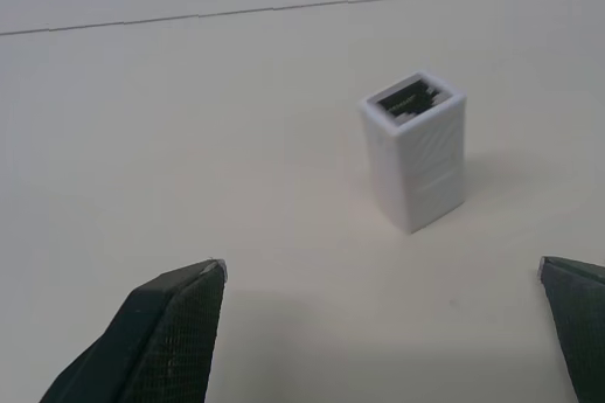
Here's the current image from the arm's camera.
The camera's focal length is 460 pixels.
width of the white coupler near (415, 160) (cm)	2.4
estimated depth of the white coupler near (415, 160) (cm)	10.7
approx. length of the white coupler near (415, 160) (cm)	3.8
